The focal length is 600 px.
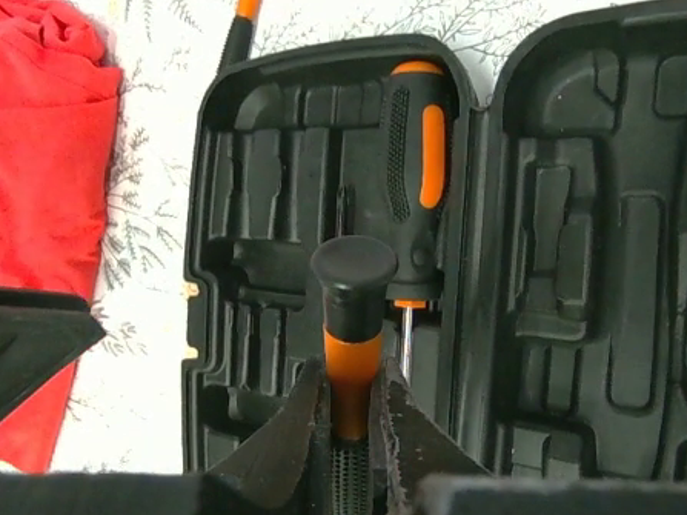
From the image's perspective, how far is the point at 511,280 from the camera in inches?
8.81

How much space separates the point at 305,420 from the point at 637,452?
162mm

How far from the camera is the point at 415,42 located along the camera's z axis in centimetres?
23.8

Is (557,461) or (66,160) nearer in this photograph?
(557,461)

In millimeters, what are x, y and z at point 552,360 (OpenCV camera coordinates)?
(79, 39, 225)

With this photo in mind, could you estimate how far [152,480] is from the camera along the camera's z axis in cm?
3.3

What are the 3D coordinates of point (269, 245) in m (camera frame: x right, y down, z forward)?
(-0.036, -0.006, 0.298)

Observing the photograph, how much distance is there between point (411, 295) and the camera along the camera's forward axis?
0.806 ft

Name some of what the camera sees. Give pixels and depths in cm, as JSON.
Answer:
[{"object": "held screwdriver", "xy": [355, 323], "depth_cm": 11.4}, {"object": "seated screwdriver", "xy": [415, 151], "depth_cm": 24.0}, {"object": "red cloth", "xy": [13, 151], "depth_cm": 38.1}, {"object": "case", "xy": [658, 228], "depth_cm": 20.4}]

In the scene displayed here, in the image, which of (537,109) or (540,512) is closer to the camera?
(540,512)

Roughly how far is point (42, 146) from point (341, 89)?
203mm

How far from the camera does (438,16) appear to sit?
0.270 m

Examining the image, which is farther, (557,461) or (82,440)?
(82,440)

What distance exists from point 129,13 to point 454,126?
0.246 meters

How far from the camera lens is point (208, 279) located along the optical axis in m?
0.301

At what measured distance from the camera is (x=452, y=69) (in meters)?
0.229

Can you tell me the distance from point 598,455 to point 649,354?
0.135 feet

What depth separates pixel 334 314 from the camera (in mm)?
114
